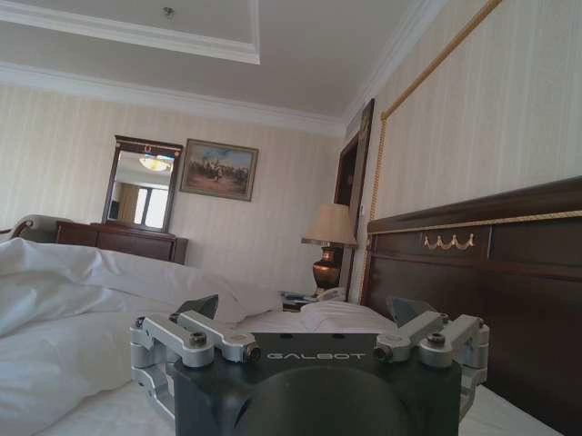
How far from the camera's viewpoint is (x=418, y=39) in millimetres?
2071

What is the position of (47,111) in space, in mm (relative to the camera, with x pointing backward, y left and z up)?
(-3867, 2617, 1208)

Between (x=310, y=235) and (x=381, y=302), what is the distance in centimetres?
88.0

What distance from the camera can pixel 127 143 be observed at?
12.557ft

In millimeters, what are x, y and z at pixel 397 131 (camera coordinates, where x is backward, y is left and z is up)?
(-2186, -681, 554)

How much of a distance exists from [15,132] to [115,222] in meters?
1.474

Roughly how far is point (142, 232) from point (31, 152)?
1691mm

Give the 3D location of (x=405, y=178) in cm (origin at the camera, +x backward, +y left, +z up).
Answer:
(-194.9, -64.6, 23.5)

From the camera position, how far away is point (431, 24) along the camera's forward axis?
6.246 feet

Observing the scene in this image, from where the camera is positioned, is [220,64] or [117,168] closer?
[220,64]

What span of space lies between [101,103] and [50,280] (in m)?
3.768

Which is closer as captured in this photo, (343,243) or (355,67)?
(343,243)

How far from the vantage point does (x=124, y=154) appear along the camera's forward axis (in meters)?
3.850

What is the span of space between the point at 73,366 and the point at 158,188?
3.374 m

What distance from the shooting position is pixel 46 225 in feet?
10.675

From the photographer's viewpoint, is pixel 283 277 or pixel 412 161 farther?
pixel 283 277

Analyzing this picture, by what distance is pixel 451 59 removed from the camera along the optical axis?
1.597 metres

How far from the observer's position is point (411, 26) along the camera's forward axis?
2.188 meters

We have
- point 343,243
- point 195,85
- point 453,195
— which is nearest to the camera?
point 453,195

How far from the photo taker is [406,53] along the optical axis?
88.47 inches

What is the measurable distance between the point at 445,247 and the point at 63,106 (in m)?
4.209

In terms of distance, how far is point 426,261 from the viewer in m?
1.442

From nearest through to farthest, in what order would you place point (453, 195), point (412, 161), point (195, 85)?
point (453, 195)
point (412, 161)
point (195, 85)
